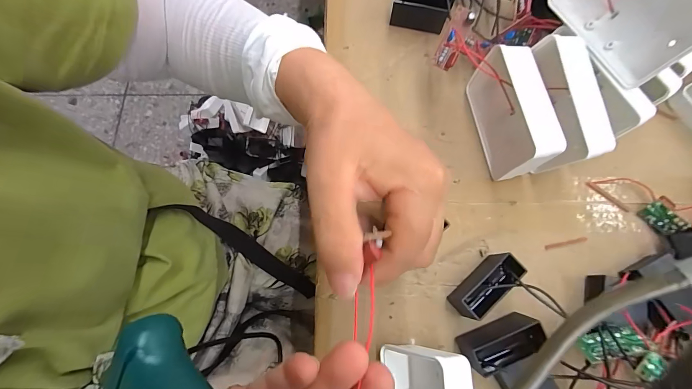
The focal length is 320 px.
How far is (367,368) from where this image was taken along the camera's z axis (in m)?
0.129

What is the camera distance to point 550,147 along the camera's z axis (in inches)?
8.24

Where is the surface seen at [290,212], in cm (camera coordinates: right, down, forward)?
(-7.7, 2.5, 44.1)

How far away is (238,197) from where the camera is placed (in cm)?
42.1

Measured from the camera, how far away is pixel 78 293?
20.3 cm

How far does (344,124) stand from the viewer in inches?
6.16

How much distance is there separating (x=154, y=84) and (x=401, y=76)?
122.3 cm

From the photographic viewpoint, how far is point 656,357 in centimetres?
17.5

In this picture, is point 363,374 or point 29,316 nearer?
point 363,374

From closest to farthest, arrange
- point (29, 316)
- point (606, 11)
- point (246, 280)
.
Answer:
1. point (29, 316)
2. point (606, 11)
3. point (246, 280)

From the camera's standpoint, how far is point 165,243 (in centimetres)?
30.4

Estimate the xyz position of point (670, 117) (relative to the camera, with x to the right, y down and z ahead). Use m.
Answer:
(0.275, -0.065, 0.271)

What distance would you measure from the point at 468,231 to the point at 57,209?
273 mm

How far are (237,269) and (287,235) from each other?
74 mm

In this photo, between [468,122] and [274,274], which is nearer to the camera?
[468,122]

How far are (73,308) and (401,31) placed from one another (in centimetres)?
33.5

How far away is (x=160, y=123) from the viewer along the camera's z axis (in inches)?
45.41

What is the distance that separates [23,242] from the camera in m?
0.173

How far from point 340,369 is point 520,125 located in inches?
9.01

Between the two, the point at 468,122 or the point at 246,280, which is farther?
the point at 246,280

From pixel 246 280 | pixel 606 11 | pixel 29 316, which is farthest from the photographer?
pixel 246 280

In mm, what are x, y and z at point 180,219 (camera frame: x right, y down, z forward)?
(-175, 27, 337)

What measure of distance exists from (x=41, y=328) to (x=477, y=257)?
11.15 inches
